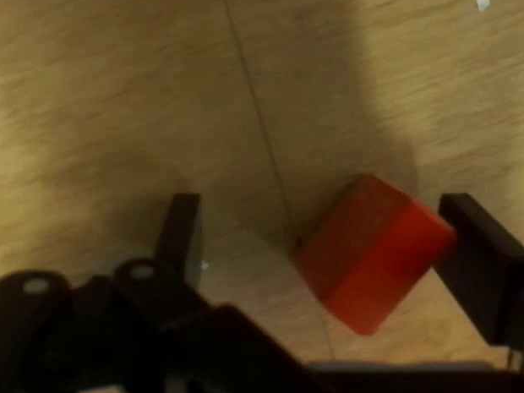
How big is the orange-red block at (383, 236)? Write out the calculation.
True span ≈ 3.2 cm
Opposite edges: (323, 304), (416, 200)
Span in pixels = √((416 − 323)² + (304 − 200)²) = 140 px
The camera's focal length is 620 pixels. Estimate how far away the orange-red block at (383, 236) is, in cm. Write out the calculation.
Distance from the camera = focal length × true span ÷ span in pixels = 620 × 3.2 ÷ 140 = 14.2 cm
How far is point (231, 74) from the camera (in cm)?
15.4
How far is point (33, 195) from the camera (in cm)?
15.4
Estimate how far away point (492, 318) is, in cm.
13.8
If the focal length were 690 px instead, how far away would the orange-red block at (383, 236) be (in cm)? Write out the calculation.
Distance from the camera = focal length × true span ÷ span in pixels = 690 × 3.2 ÷ 140 = 15.8 cm
